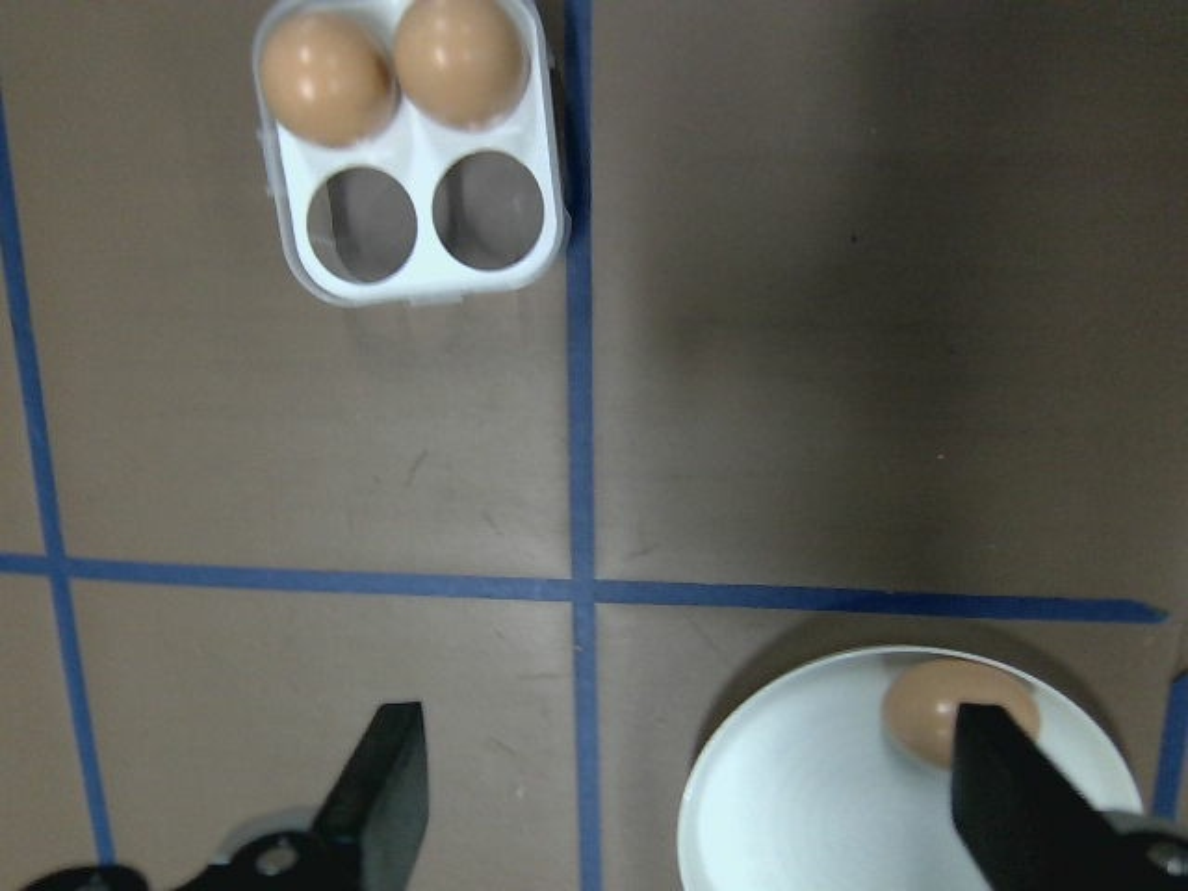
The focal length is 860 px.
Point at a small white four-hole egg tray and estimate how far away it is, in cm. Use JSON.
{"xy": [414, 149], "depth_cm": 29.8}
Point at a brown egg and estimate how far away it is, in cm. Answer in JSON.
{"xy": [925, 695], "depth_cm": 31.8}
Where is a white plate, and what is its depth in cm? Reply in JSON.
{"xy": [802, 799], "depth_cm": 36.2}
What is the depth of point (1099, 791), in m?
0.34
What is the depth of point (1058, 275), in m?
0.31
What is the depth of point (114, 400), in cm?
36.5
